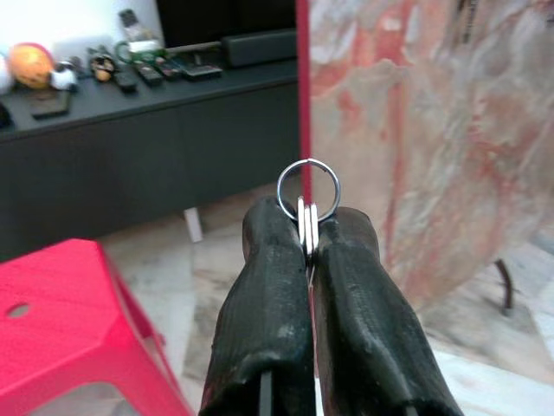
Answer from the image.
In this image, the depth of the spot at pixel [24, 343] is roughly 49 cm.
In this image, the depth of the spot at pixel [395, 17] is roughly 33 cm.
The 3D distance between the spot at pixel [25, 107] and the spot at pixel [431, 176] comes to 94 cm.
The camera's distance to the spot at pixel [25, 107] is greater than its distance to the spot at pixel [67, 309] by 32 cm.
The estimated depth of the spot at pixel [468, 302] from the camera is 100 cm.
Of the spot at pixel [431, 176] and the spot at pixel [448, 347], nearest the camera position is the spot at pixel [431, 176].
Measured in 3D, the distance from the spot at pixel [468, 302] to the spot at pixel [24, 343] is 106 cm.
